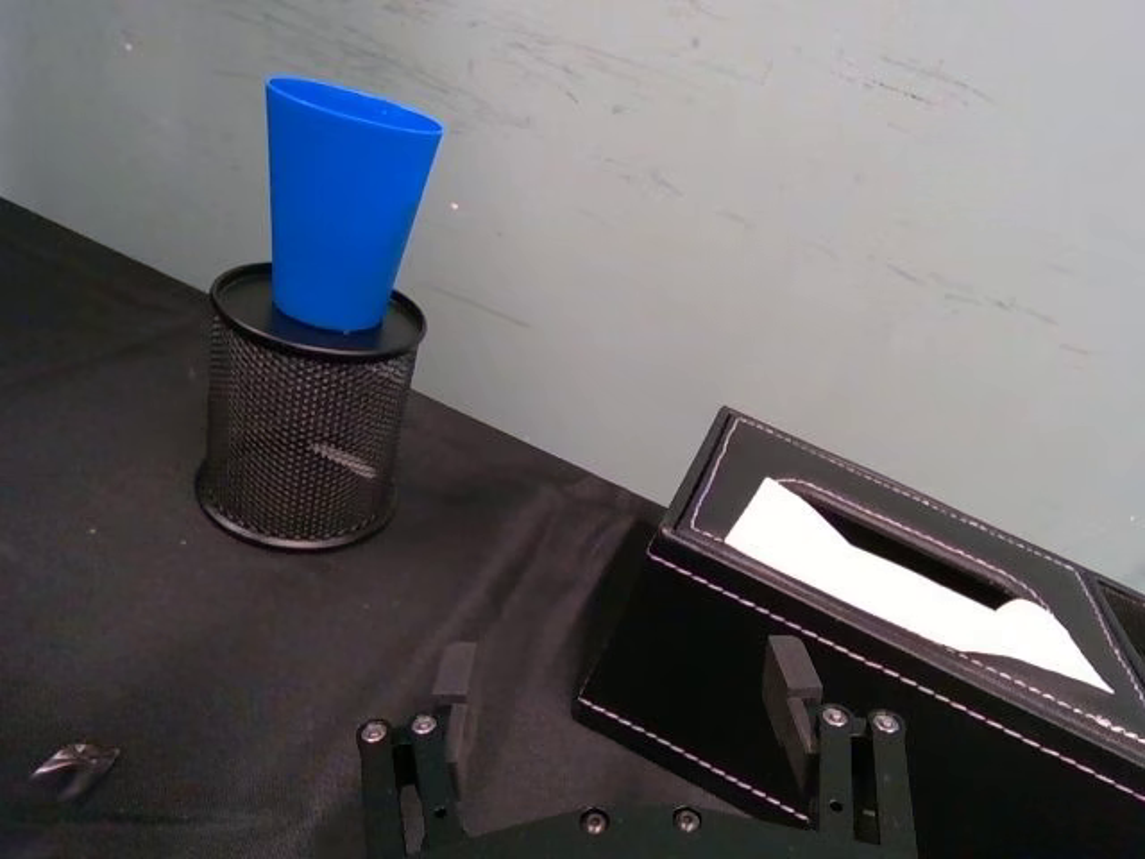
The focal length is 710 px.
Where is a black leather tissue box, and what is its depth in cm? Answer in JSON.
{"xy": [1024, 752], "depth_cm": 21.0}
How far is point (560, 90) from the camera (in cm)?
63.8
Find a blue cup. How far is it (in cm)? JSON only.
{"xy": [351, 153], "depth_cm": 23.6}
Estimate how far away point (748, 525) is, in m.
0.251
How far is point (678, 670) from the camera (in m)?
0.245
